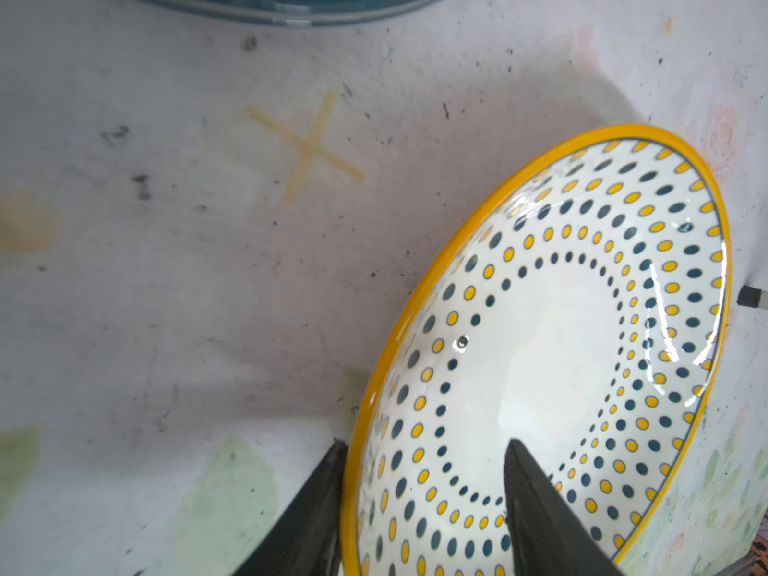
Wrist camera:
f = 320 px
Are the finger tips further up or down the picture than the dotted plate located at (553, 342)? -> In the picture, the finger tips appear further down.
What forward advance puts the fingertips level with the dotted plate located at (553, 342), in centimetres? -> Looks like 6.0 centimetres.
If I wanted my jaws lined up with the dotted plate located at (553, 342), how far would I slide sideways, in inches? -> From here, 2.4 inches to the right.
